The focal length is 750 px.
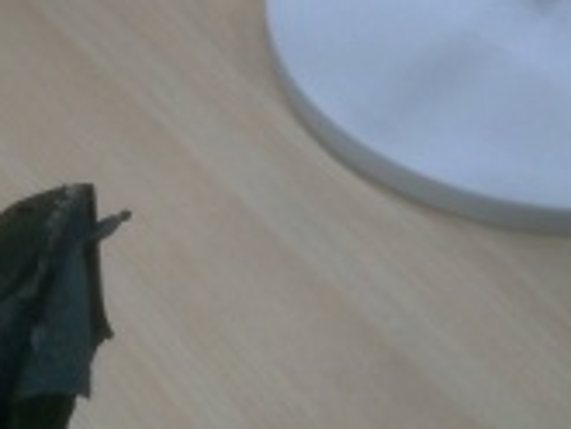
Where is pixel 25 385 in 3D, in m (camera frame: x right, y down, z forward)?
(-0.026, 0.017, 0.076)

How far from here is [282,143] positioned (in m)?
0.252

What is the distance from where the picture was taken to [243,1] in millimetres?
295

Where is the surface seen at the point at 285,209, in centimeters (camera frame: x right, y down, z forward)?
(0.0, -0.2, 23.7)

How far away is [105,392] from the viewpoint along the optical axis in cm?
20.7

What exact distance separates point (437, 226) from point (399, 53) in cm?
6.5

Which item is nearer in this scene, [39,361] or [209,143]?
[39,361]

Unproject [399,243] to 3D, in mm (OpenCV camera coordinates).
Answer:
(34, 9, 227)

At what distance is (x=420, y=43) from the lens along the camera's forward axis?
0.847 ft

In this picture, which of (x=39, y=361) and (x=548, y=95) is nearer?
(x=39, y=361)

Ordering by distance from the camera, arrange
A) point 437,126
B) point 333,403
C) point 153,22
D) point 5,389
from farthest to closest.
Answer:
point 153,22 > point 437,126 > point 333,403 > point 5,389

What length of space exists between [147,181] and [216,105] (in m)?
0.038

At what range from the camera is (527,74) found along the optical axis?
24.7 centimetres

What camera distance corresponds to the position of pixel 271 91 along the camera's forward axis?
0.266 meters

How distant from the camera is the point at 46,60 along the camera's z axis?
0.284 m

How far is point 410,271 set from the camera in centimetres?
22.1

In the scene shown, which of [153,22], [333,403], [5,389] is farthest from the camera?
[153,22]

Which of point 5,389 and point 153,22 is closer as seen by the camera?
point 5,389

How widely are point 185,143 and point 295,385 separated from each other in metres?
0.094

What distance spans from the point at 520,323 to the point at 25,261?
162 millimetres

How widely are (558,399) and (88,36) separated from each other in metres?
0.210

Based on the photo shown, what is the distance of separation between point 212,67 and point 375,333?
0.394 ft

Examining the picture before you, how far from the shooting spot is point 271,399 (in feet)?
0.665
